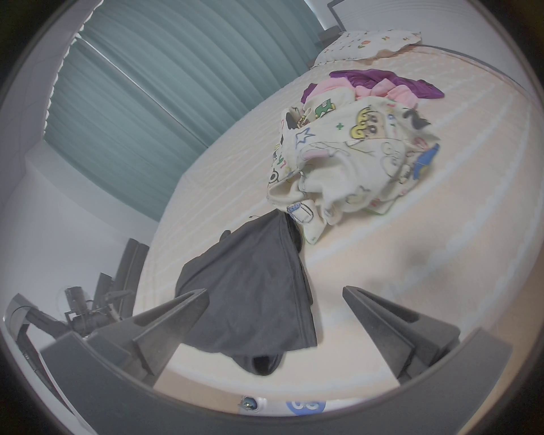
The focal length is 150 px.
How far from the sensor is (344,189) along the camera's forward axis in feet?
0.369

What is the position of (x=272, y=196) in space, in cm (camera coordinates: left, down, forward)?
(-0.1, -2.7, 18.3)

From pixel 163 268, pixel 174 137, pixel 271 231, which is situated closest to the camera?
pixel 271 231

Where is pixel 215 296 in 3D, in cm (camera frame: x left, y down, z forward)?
(9.6, 13.5, 22.5)

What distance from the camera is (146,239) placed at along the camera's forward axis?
71.89 inches

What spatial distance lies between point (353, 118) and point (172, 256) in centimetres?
61.8

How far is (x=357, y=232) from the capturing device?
0.166 meters

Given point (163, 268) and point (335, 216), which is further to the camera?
point (163, 268)

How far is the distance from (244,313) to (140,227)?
2.572 metres

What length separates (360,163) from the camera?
0.378ft

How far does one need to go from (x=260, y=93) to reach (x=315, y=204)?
156.0cm

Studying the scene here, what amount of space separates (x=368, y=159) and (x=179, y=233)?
62.4 cm

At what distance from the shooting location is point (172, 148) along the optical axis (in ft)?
4.566

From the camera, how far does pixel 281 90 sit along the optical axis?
84.9cm

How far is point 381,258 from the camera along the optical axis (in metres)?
0.135

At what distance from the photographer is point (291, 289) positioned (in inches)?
6.58

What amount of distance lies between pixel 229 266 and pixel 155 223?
8.633 feet

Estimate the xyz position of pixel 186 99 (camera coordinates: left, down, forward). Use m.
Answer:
(0.825, -1.149, 1.047)

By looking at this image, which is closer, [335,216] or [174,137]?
[335,216]

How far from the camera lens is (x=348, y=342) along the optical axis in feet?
0.363

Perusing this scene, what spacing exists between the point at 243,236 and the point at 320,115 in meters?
0.239

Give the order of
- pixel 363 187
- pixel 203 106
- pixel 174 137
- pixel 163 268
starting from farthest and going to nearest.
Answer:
pixel 174 137 → pixel 203 106 → pixel 163 268 → pixel 363 187
